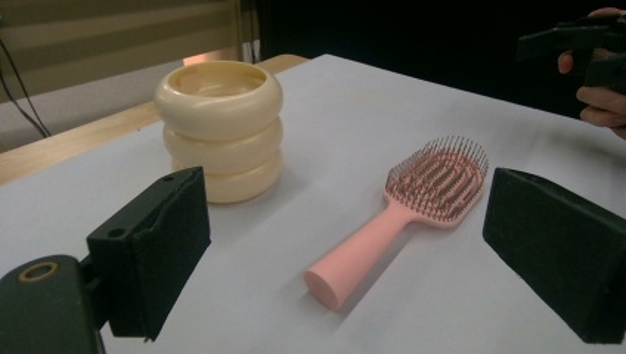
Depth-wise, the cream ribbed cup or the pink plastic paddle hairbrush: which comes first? cream ribbed cup
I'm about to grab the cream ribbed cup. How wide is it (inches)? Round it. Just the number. 4
